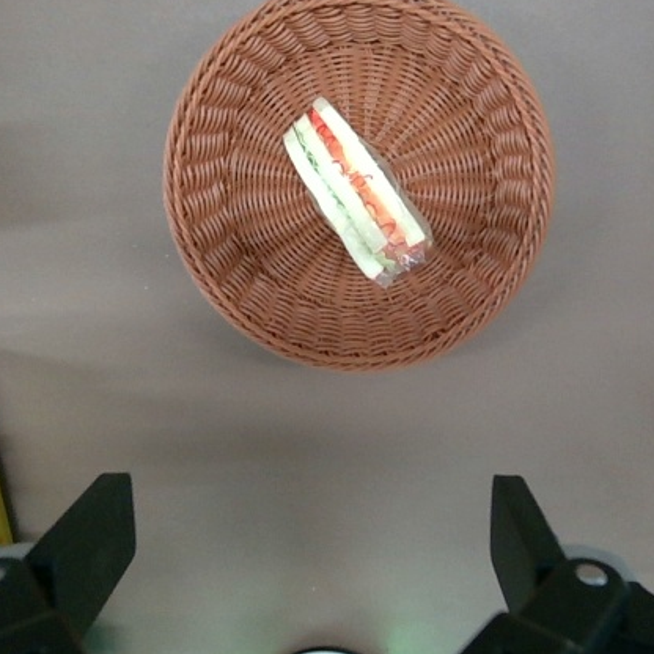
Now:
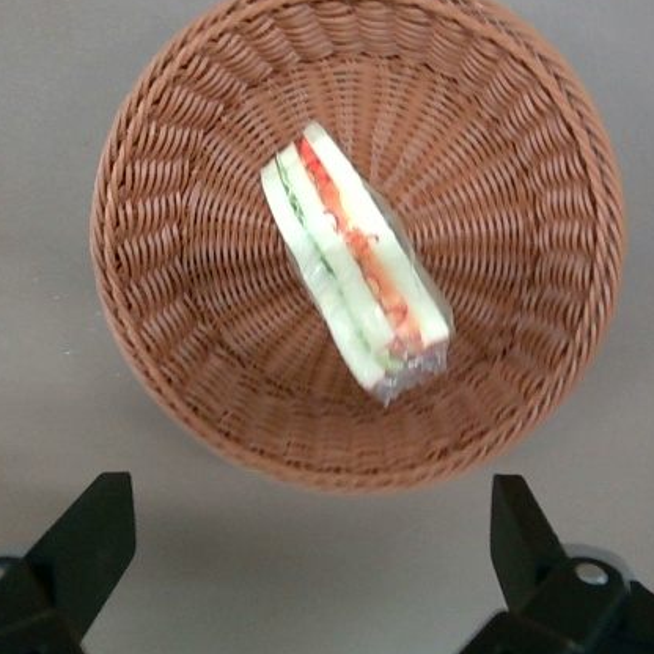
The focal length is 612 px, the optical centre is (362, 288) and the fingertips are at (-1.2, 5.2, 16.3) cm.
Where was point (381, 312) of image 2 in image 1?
[377, 227]
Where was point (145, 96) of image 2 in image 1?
[196, 87]
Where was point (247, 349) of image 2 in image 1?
[282, 273]
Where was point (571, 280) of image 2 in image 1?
[519, 200]
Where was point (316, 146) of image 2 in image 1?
[323, 114]
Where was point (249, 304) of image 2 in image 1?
[281, 238]
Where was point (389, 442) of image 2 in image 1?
[394, 332]
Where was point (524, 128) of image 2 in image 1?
[476, 88]
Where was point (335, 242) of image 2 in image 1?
[342, 182]
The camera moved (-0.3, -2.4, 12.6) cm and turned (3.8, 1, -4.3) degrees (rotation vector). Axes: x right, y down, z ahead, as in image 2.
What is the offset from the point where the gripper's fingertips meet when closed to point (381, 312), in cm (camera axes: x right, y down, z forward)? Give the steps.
In image 1: (377, 227)
Lens distortion: small
With the camera's turn undone = (377, 227) rotated by (-3.8, -1, 4.3) degrees = (369, 269)
Disparity in y = 269 - 312 = -43 px
Pixels from centre = 269 - 288 = -19 px
Depth = (focal length * move down - pixels from centre * move ahead) / disparity = (612 * (-2.4) - (-19) * 12.6) / (-43) = (-1468.8 - (-239.4)) / (-43) = -1229.4 / (-43) = 28.6 cm
Right of the camera = (x - centre x) * depth / focal length = (381 - 362) * 28.6 / 612 = 0.9 cm
Down from the camera = (y - centre y) * depth / focal length = (312 - 288) * 28.6 / 612 = 1.1 cm
From the fingertips = (right, down, depth) - fingertips = (0.9, 1.1, 28.6) - (-1.2, 5.2, 16.3) = (2.1, -4.1, 12.3) cm
If I closed now, would that point be between the fingertips? no
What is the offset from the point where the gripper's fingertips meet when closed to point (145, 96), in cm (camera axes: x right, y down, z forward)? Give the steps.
In image 1: (196, 87)
Lens distortion: small
With the camera's turn undone = (196, 87) rotated by (-3.8, -1, 4.3) degrees = (202, 118)
Disparity in x = 202 - 145 = 57 px
Pixels from centre = 202 - 362 = -160 px
Depth = (focal length * move right - pixels from centre * move ahead) / disparity = (612 * (-0.3) - (-160) * 12.6) / 57 = (-183.6 - (-2016)) / 57 = 1832.4 / 57 = 32.1 cm
Right of the camera: about -11.5 cm
Down from the camera: about -10.1 cm
From the fingertips = (right, down, depth) - fingertips = (-11.5, -10.1, 32.1) - (-1.2, 5.2, 16.3) = (-10.3, -15.3, 15.8) cm
If I closed now, would that point be between the fingertips? no
